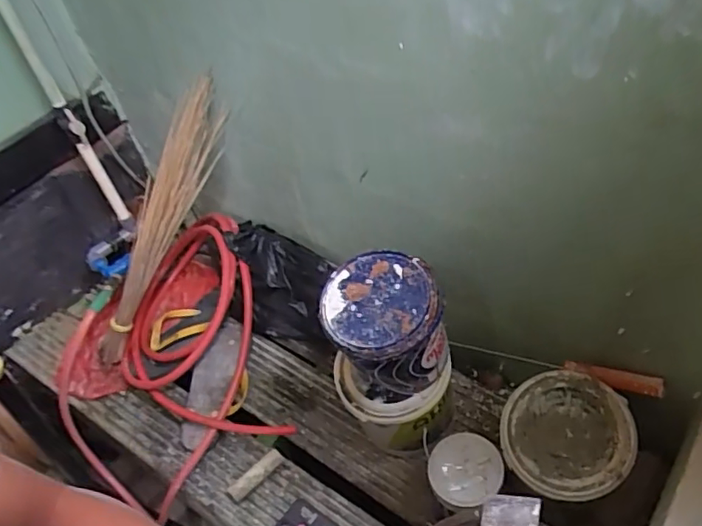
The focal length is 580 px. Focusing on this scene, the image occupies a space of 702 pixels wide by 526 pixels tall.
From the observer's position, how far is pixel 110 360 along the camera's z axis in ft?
3.806

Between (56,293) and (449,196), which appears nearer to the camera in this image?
(449,196)

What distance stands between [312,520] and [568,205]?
633 mm

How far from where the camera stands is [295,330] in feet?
3.677

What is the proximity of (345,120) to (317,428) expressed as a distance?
0.553 m

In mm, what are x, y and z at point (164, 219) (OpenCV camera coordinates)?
(-309, -71, 997)

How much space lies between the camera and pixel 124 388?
111.7cm

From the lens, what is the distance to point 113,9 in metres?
0.955

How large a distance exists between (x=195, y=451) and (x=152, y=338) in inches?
10.53

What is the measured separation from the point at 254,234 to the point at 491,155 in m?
0.528

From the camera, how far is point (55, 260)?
1.222 metres

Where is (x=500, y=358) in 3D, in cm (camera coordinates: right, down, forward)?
(26.0, 16.6, 97.5)

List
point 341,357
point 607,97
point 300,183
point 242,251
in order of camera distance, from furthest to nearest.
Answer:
point 242,251 > point 300,183 > point 341,357 > point 607,97

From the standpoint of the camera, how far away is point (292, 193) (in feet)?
3.295

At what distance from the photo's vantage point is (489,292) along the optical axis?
2.901 ft

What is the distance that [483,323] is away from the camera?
3.035 feet

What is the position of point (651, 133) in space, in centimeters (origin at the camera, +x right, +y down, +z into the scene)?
(29.2, -12.6, 55.0)

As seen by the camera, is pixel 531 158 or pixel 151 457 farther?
pixel 151 457

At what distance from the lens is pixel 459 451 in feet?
2.647

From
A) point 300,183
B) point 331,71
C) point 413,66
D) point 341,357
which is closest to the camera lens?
point 413,66

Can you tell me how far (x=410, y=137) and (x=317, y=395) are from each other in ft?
1.809

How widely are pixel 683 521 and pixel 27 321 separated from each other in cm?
120.6

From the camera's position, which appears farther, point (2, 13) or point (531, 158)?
point (2, 13)
